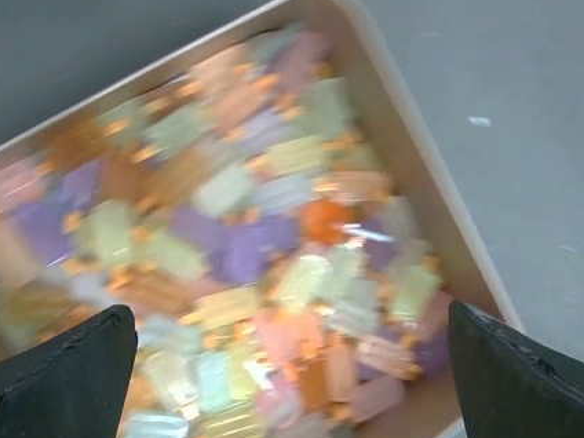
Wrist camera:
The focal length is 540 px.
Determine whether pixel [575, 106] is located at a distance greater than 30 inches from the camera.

Nope.

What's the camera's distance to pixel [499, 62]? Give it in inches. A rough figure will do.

11 inches.

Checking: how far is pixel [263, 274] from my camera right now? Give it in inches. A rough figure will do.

10 inches.

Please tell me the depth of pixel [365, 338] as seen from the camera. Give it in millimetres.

263 millimetres.

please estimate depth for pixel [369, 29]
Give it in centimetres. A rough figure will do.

26 centimetres.

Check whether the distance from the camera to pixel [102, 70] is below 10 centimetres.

Nope.

